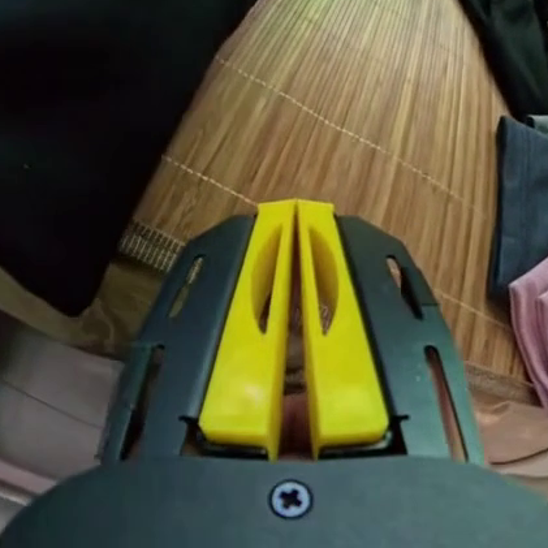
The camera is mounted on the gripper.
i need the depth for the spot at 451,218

I'd estimate 234 mm.

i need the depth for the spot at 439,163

I'd estimate 240 mm.

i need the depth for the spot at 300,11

I'd estimate 224 mm.

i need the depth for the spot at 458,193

I'd estimate 241 mm.

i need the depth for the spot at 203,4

I'd estimate 134 mm.

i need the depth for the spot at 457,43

I'd estimate 279 mm.

